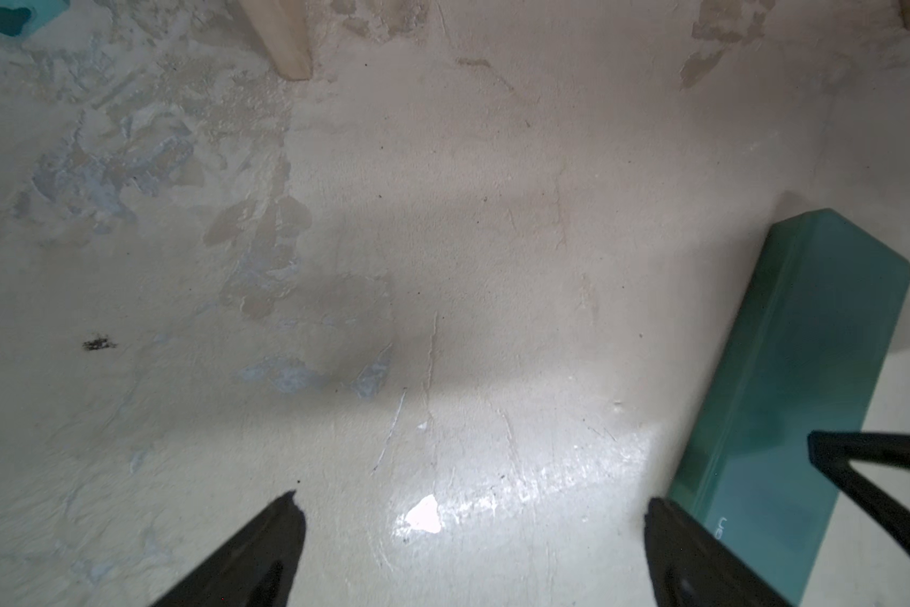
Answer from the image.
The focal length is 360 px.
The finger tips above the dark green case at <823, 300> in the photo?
no
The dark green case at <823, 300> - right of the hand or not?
yes
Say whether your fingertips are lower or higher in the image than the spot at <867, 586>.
higher
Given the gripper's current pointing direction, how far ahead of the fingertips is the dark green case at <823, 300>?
110 millimeters
